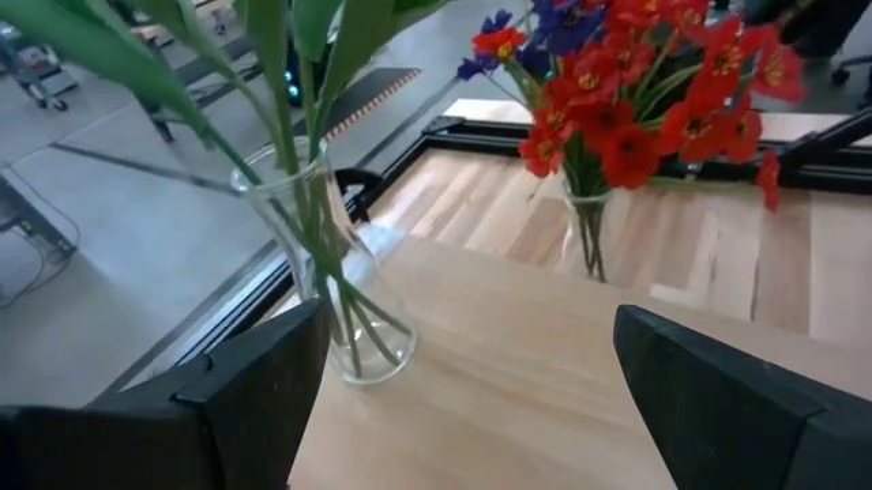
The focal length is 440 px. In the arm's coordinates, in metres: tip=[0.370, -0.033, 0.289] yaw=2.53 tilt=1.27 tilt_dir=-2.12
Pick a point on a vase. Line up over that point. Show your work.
Vase: at (294, 199)
Going straight down, the gripper lands: below the image
Offset right in the image ≈ -0.078 m
Offset up in the image ≈ 0.096 m
Image right, in the arm's axes = (cos(yaw), sin(yaw)) = (cos(2.53), sin(2.53)) = (-0.819, 0.574)
Image up, in the arm's axes = (-sin(yaw), cos(yaw)) = (-0.574, -0.819)
Move = offset right · image right + offset up · image up = -0.078 · (-0.819, 0.574) + 0.096 · (-0.574, -0.819) = (0.009, -0.123) m
Goal = tip + move = (0.370, -0.033) + (0.009, -0.123) = (0.379, -0.156) m
Length of the move = √(0.009² + (-0.123)²) = 0.123 m
Lined up to begin with (within 0.02 m)? 0.123 ≥ 0.02, so no
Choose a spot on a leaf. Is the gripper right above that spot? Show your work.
Leaf: at (307, 42)
Going straight down, the gripper lands: below the image
Offset right in the image ≈ -0.055 m
Offset up in the image ≈ 0.113 m
Image right, in the arm's axes = (cos(yaw), sin(yaw)) = (cos(2.53), sin(2.53)) = (-0.819, 0.574)
Image up, in the arm's axes = (-sin(yaw), cos(yaw)) = (-0.574, -0.819)
Move = offset right · image right + offset up · image up = -0.055 · (-0.819, 0.574) + 0.113 · (-0.574, -0.819) = (-0.020, -0.124) m
Goal = tip + move = (0.370, -0.033) + (-0.020, -0.124) = (0.350, -0.157) m
Length of the move = √((-0.020)² + (-0.124)²) = 0.126 m
Lined up (within 0.02 m)? 0.126 ≥ 0.02, so no
